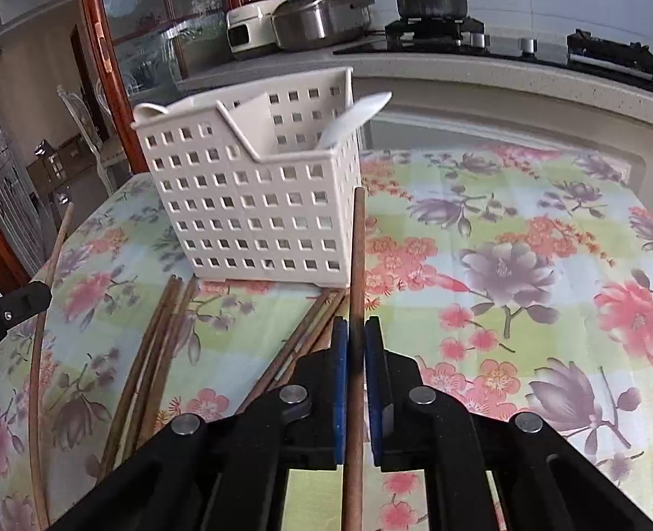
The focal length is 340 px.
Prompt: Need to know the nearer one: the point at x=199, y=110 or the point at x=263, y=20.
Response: The point at x=199, y=110

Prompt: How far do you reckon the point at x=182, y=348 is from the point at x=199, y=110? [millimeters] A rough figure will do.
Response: 173 mm

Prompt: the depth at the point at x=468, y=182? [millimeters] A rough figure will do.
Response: 350 mm

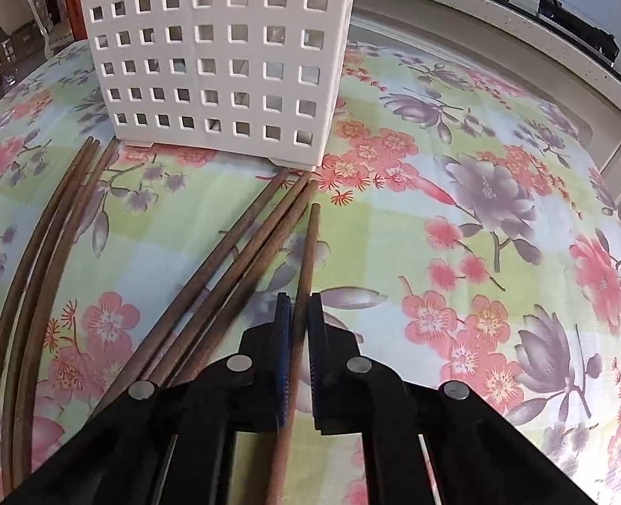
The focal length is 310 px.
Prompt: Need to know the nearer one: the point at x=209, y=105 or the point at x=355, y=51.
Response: The point at x=209, y=105

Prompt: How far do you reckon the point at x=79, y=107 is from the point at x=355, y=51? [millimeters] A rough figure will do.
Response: 302 mm

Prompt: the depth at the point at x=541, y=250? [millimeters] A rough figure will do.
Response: 167 mm

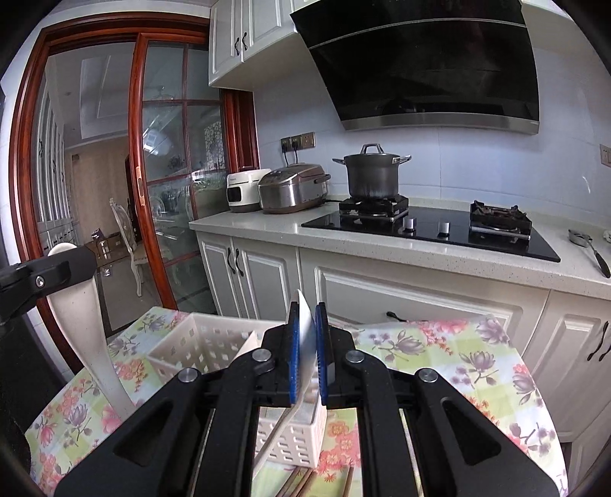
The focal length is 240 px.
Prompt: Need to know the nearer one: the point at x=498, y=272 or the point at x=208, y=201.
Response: The point at x=498, y=272

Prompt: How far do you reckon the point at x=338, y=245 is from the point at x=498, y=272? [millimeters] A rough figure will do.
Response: 412 mm

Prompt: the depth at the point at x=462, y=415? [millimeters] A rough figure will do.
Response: 46 mm

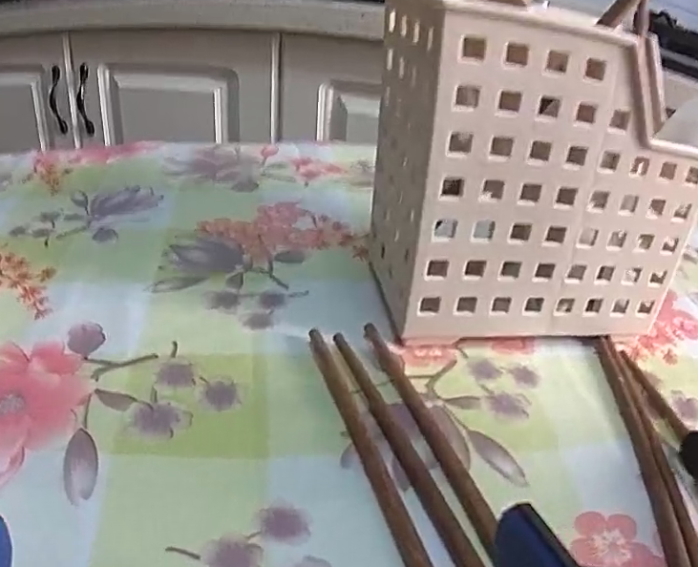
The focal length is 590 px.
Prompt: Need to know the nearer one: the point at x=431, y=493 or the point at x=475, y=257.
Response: The point at x=431, y=493

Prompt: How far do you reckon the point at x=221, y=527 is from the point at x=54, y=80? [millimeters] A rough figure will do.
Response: 965 mm

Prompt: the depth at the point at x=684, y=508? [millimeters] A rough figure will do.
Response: 190 mm

